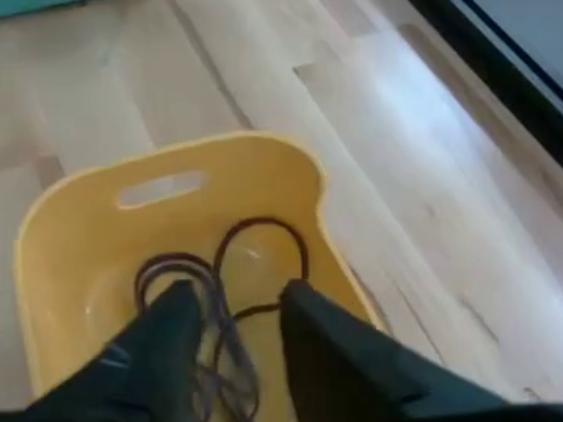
Operator: delta depth point [188, 19] vs the oblong yellow plastic basket at pixel [76, 239]?
[1] 12.1 centimeters [2] 6.2 centimeters
Robot: [1] 12.1 centimeters
Operator: Give me the range from the camera to point [317, 33].
[1] 29.8 centimeters [2] 55.8 centimeters
Robot: [1] 29.8 centimeters
Operator: Distance between point [14, 76] and point [8, 192] please
[1] 7.1 centimeters [2] 3.9 centimeters
Robot: [1] 7.1 centimeters
Operator: Find the distance between point [14, 76] and the camera.
[1] 6.6 centimeters [2] 3.4 centimeters [3] 12.7 centimeters [4] 24.4 centimeters
Robot: [4] 24.4 centimeters
Operator: camera to point [305, 10] distance pls
[1] 93.6 centimeters [2] 17.6 centimeters [3] 30.7 centimeters [4] 53.7 centimeters
Robot: [3] 30.7 centimeters
Operator: Report the depth value at point [477, 184].
[1] 26.2 centimeters [2] 85.7 centimeters [3] 47.4 centimeters
Robot: [1] 26.2 centimeters
Operator: Need depth of point [331, 229] from the camera.
[1] 12.0 centimeters [2] 23.3 centimeters
Robot: [2] 23.3 centimeters
